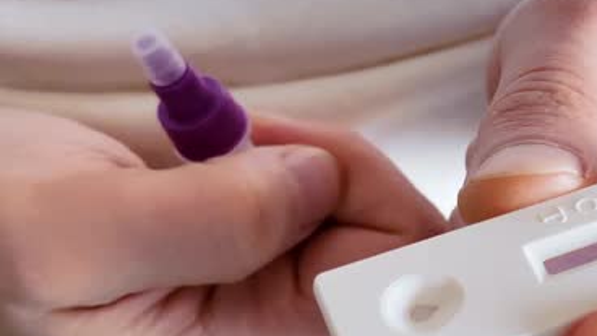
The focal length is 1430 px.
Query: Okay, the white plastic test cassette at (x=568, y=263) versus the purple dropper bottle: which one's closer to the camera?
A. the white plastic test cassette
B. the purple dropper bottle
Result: A.
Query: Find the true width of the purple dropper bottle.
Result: 0.5 inches.
